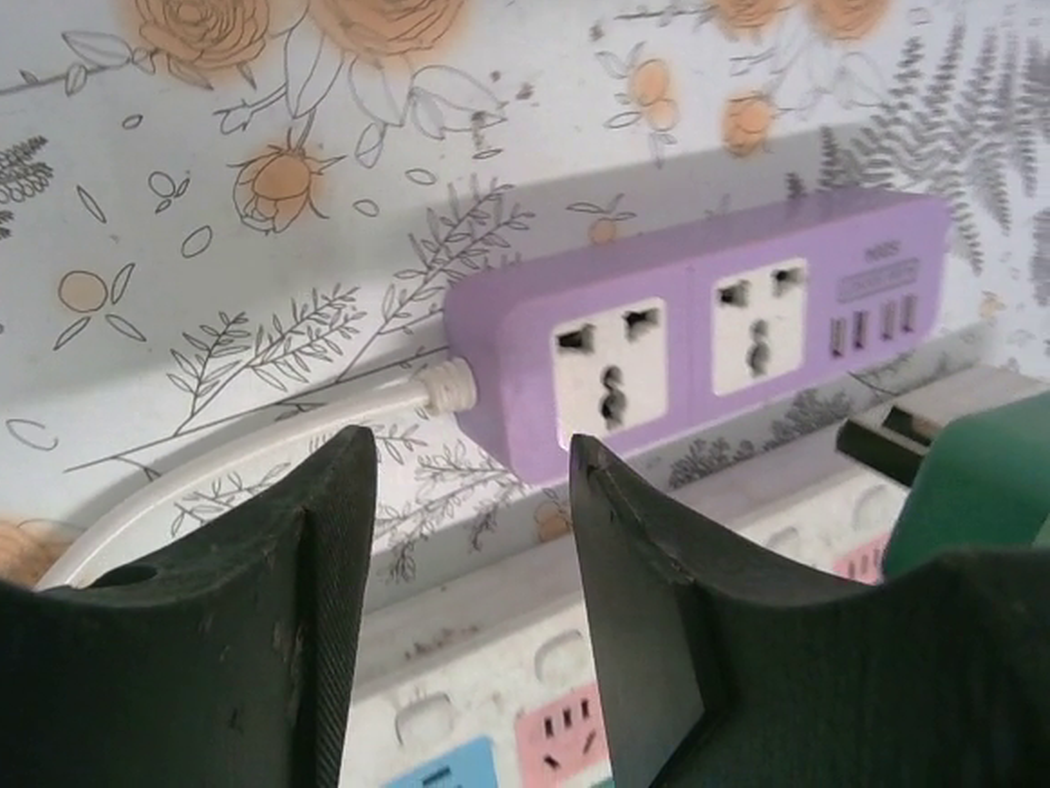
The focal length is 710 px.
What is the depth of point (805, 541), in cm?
23.3
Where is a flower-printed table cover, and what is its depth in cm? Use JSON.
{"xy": [208, 156], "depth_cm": 15.4}
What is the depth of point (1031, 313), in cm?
30.6
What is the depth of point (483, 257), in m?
0.19
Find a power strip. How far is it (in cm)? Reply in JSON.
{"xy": [642, 340], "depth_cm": 17.9}
